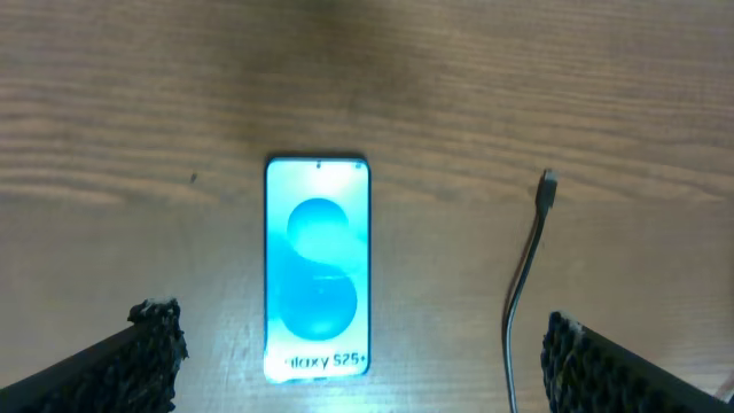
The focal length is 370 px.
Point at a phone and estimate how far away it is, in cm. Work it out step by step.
Position in the image: (317, 187)
Edges: (317, 157), (317, 378)
Apparent size = 378 - 157 = 221 px
Physical size ≈ 15.8 cm
Distance = focal length × physical size / apparent size = 370 × 15.8 / 221 = 26.5 cm
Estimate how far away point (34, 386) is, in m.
0.058
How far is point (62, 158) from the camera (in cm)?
24.4
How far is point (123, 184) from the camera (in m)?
0.251
